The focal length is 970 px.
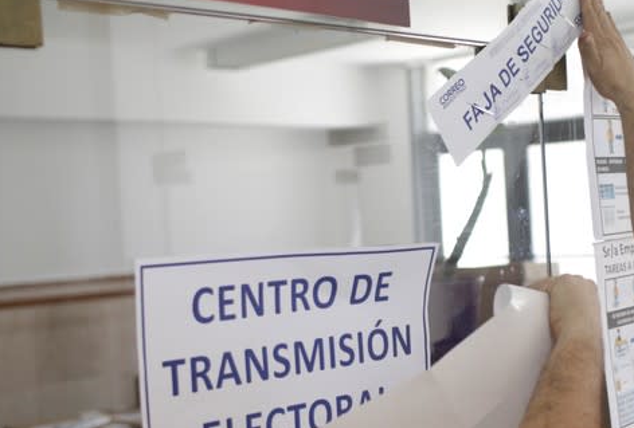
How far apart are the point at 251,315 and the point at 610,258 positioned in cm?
89

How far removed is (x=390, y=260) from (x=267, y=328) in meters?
0.28

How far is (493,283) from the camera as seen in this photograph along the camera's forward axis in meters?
1.82

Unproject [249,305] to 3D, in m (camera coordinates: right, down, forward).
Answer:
(-0.10, 0.14, 1.46)

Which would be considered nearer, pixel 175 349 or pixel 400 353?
pixel 175 349

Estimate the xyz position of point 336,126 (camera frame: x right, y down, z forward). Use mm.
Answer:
(33, -147, 1640)

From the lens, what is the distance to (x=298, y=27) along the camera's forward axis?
1567 millimetres

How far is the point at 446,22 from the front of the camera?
1.77m

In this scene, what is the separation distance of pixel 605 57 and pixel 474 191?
14.2 inches

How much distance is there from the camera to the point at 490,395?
1.55 meters

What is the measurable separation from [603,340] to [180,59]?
1083mm

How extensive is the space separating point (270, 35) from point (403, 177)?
35 centimetres

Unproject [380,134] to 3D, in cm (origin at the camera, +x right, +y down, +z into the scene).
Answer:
(11, -14, 170)

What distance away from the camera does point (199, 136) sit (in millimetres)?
1452

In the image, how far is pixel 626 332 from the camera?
204 cm

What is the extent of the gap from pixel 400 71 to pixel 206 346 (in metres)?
0.62

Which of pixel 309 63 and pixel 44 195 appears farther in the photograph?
pixel 309 63

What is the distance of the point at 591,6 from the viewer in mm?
1808

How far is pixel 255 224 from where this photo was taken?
1505 mm

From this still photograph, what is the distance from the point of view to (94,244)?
1352mm

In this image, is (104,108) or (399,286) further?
(399,286)
